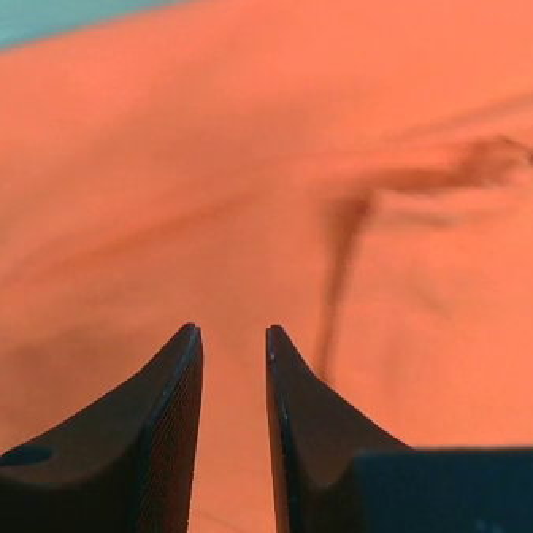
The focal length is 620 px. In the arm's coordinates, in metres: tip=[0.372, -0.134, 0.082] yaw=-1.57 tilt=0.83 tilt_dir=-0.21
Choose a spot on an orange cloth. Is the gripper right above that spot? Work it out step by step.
Orange cloth: pixel (454, 151)
Where the gripper would land: (195, 294)
Offset right in the image ~ 0.096 m
Offset up in the image ~ 0.050 m
Image right, in the arm's axes = (cos(yaw), sin(yaw)) = (cos(-1.57), sin(-1.57)) = (0.001, -1.000)
Image up, in the arm's axes = (-sin(yaw), cos(yaw)) = (1.000, 0.001)
Move = offset right * image right + offset up * image up = 0.096 * (0.001, -1.000) + 0.050 * (1.000, 0.001) = (0.050, -0.096) m
New position = tip + move = (0.372, -0.134) + (0.050, -0.096) = (0.422, -0.230) m
Distance to move = sqrt(0.050**2 + (-0.096)**2) = 0.108 m
Lined up (within 0.02 m)? 0.108 >= 0.02, so no
